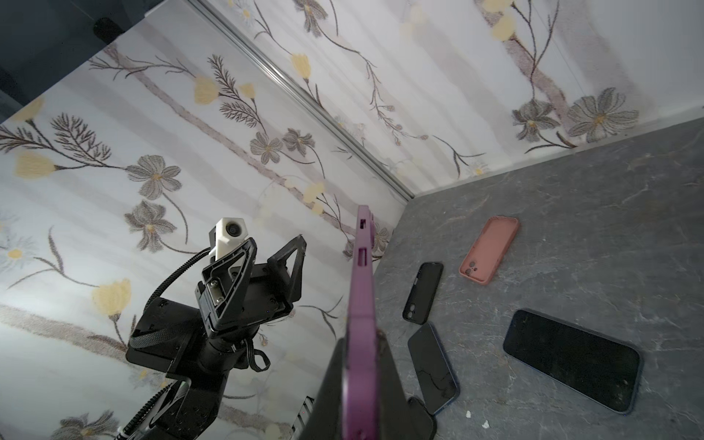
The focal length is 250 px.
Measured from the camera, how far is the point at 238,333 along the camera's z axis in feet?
0.96

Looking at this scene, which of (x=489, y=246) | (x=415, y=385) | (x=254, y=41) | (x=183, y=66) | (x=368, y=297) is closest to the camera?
(x=368, y=297)

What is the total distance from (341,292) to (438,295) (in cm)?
37.6

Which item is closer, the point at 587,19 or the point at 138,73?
the point at 587,19

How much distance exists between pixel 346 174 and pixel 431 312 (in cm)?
53.1

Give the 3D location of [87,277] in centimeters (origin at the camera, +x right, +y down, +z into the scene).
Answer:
(-62.5, 14.3, 56.7)

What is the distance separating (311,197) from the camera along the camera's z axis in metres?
0.84

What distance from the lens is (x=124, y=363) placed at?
0.58 metres

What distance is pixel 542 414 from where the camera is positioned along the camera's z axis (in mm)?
322

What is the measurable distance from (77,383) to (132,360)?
1.534 feet

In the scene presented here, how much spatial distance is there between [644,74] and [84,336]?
1185 mm

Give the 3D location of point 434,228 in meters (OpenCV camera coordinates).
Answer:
(0.216, 0.048, 0.739)

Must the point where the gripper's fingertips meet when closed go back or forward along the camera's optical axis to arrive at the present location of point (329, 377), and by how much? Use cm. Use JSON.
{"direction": "back", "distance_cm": 2.1}

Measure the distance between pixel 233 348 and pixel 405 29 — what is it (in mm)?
628

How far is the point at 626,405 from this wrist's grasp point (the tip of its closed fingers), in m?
0.36

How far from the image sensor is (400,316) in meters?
0.64

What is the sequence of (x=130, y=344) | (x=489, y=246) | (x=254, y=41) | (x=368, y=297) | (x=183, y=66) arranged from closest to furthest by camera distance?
1. (x=368, y=297)
2. (x=130, y=344)
3. (x=489, y=246)
4. (x=183, y=66)
5. (x=254, y=41)

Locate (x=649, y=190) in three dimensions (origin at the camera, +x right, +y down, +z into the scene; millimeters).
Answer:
(428, -28, 369)

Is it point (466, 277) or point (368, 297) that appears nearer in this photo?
point (368, 297)

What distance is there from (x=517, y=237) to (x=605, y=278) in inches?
6.25

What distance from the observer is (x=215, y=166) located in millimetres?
716

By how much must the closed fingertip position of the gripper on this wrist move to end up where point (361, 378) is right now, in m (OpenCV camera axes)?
(0.001, -0.011, -0.032)

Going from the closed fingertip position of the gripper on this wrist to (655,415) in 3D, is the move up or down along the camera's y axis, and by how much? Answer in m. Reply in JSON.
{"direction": "down", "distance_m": 0.147}

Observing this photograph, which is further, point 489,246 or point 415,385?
point 489,246

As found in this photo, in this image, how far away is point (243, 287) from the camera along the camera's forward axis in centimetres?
25.7

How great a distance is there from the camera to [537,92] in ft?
1.66

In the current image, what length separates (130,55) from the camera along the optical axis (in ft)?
2.11
